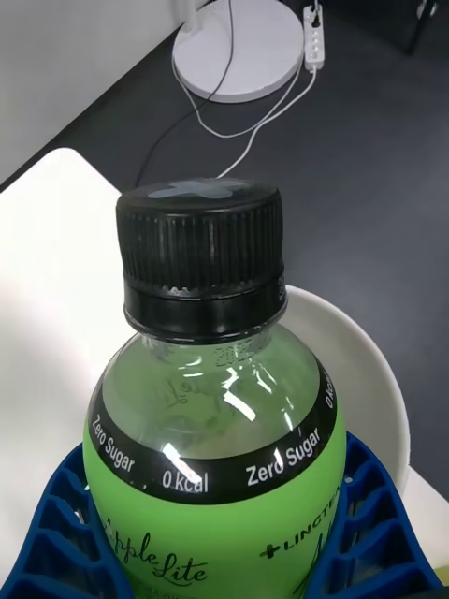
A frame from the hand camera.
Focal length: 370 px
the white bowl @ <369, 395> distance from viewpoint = 10.8 inches
